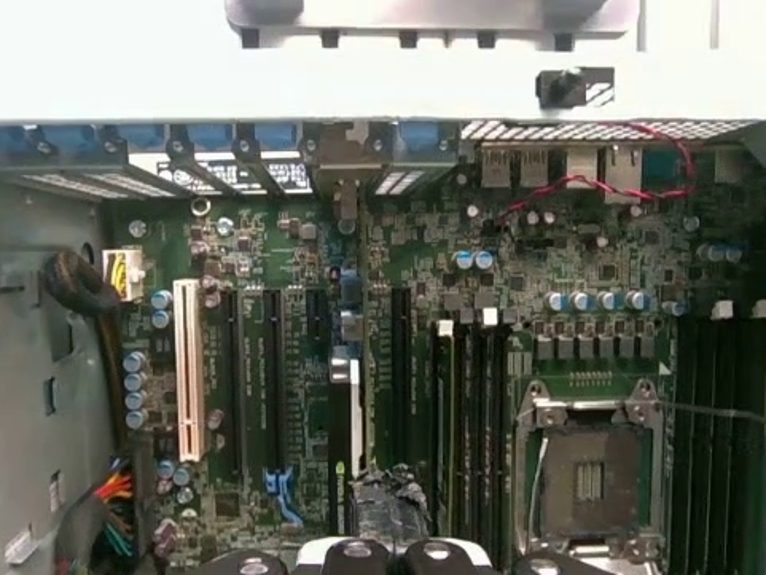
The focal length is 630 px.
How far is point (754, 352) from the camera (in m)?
0.313
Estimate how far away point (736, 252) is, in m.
0.305
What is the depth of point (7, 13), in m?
0.303
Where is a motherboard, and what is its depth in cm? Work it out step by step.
Position in the image: (461, 338)
Opposite edges: (127, 358), (690, 356)
Apparent size = sqrt((690 - 127)^2 + (358 - 356)^2) = 563 px
Real size: about 27.8 cm
Distance from the camera = focal length * real size / apparent size = 630 * 27.8 / 563 = 31.1 cm
